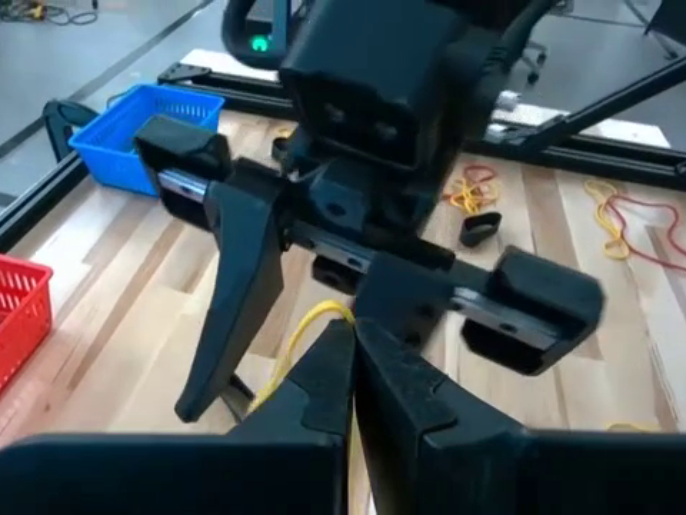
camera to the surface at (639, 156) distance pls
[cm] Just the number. 63.6
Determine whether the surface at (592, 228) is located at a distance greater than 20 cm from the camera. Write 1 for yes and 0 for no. 1
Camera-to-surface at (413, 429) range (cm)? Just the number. 6.2
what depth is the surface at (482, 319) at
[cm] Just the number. 16.6
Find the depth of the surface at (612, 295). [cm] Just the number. 45.8
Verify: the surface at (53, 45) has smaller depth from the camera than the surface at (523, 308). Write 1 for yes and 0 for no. 0
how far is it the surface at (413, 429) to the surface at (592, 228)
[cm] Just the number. 54.5
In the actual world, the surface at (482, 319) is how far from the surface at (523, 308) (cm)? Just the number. 1.6
